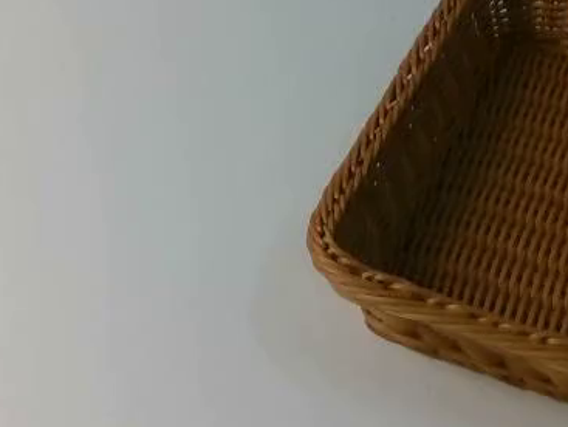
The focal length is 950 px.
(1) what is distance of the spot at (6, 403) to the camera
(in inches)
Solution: 18.2 in.
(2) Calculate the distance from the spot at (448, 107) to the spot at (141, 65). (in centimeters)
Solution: 20.8 cm.
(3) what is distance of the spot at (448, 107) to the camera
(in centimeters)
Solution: 54.6 cm.
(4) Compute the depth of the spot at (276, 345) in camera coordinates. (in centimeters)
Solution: 47.7 cm.
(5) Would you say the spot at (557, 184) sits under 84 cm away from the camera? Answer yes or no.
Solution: Yes.
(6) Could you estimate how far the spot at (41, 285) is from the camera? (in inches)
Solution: 20.1 in.
